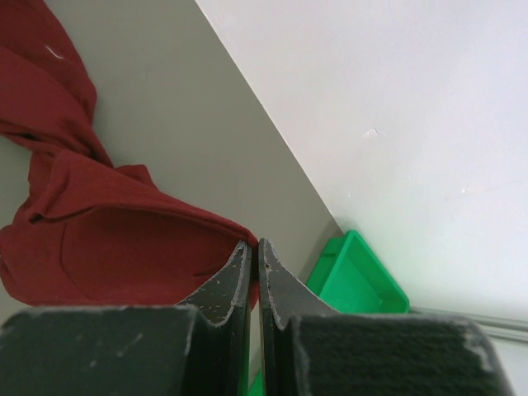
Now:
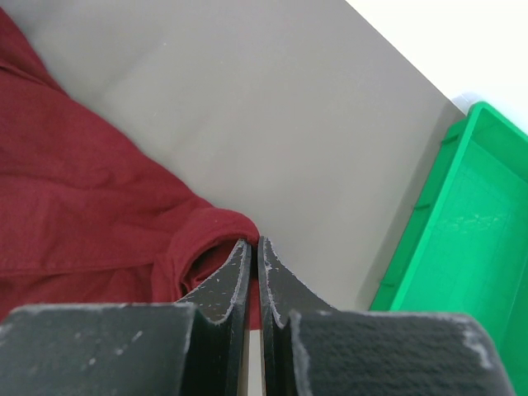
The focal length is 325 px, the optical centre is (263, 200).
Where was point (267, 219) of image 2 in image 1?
hidden
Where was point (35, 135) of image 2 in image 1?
out of view
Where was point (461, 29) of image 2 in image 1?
[350, 175]
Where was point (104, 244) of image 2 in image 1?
out of view
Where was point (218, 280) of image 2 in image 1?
on the gripper
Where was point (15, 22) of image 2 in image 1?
out of view
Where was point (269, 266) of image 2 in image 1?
on the gripper
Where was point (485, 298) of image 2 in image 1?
hidden
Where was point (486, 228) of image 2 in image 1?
hidden
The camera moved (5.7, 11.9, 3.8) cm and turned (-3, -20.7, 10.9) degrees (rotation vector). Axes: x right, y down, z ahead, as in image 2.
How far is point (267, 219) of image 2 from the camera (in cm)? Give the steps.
In image 1: hidden, so can't triangulate
Depth ≈ 41.7 cm
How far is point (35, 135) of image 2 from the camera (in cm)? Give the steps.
In image 1: out of view, so can't triangulate
Depth ≈ 35.0 cm
